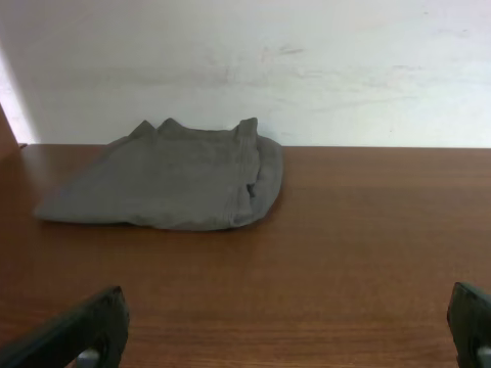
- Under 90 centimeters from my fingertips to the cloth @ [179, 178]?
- Yes.
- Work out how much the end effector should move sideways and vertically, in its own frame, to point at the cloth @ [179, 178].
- 15.8 centimeters to the left; 12.7 centimeters down.
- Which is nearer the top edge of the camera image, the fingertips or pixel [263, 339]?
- The fingertips.
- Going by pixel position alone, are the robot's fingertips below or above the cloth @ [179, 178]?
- Below.
